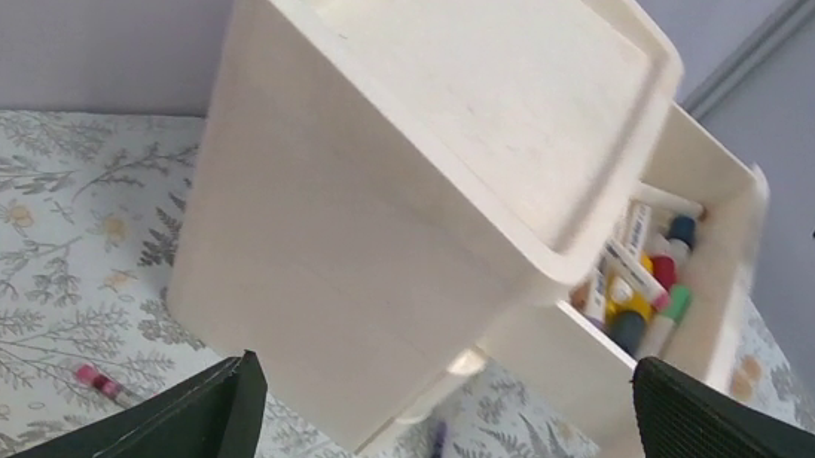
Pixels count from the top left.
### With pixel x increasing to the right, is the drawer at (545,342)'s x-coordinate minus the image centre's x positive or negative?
positive

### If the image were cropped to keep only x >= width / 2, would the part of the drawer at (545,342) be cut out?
no

